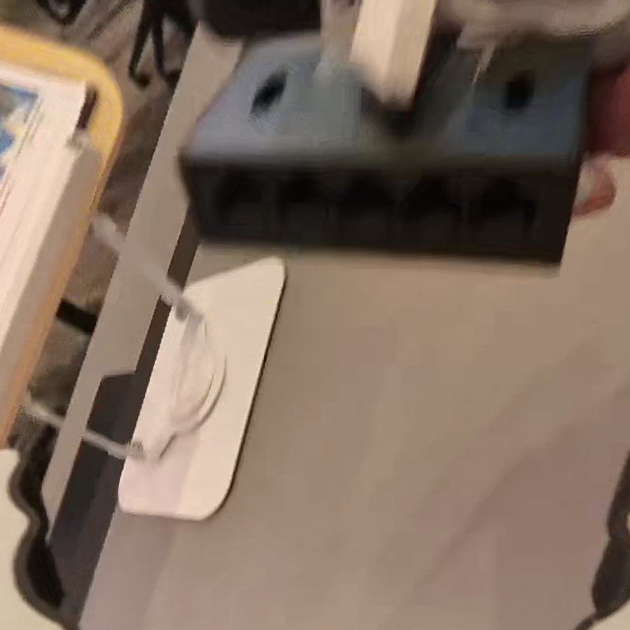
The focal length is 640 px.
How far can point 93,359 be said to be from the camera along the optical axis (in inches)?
29.75

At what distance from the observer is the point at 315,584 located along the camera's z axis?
0.369m

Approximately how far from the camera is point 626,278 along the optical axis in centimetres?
33.3

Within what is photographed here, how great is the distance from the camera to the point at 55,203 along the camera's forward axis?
44.5 cm

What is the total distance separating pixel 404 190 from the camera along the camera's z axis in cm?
14.0

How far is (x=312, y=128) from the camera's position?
147mm

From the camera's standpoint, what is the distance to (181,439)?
0.544 metres

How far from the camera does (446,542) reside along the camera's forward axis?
322 mm
